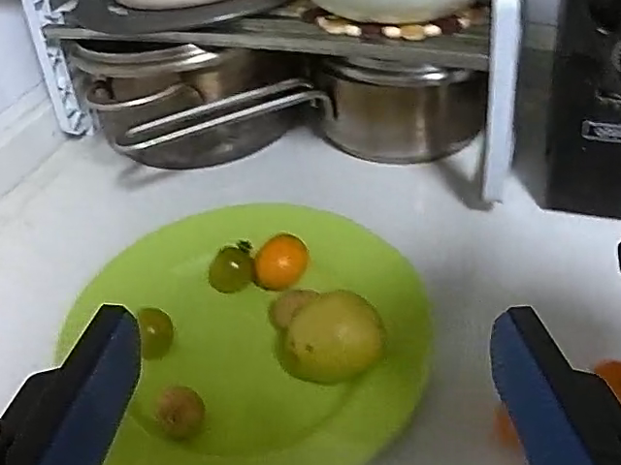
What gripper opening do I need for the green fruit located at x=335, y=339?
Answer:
5.0 cm
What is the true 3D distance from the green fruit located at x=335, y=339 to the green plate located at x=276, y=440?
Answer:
6.2 cm
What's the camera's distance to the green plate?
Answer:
27.9 cm
